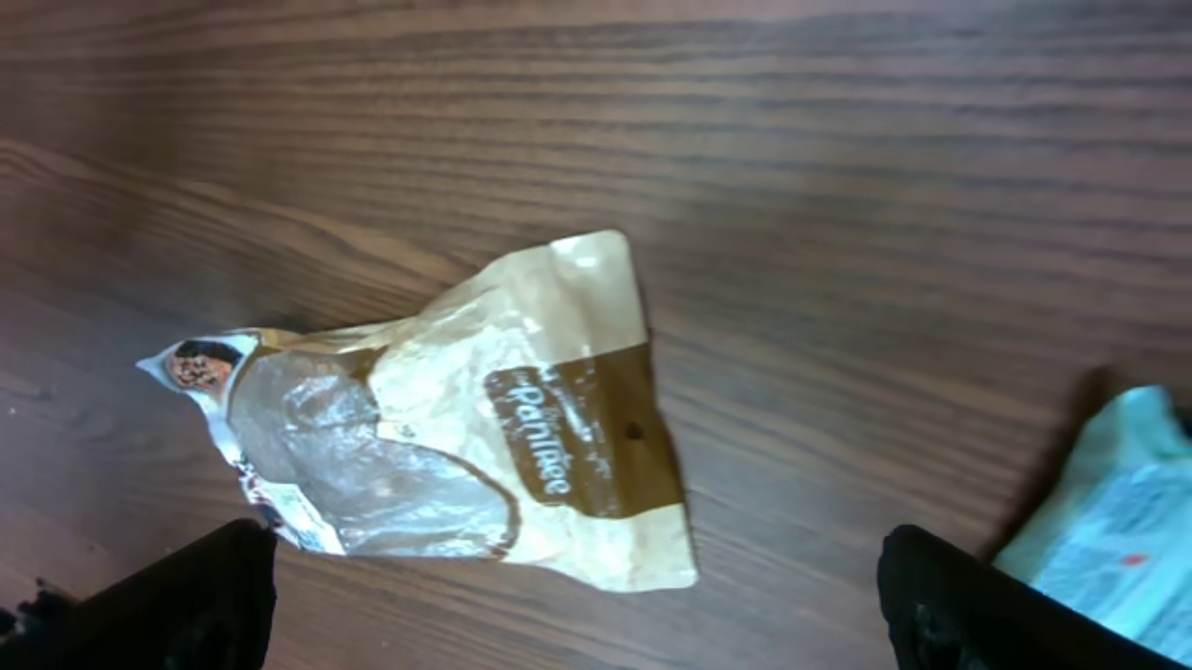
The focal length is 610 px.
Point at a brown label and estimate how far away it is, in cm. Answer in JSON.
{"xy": [582, 421], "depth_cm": 23.0}
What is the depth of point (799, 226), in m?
0.198
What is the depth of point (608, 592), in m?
0.277
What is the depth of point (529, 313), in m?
0.220
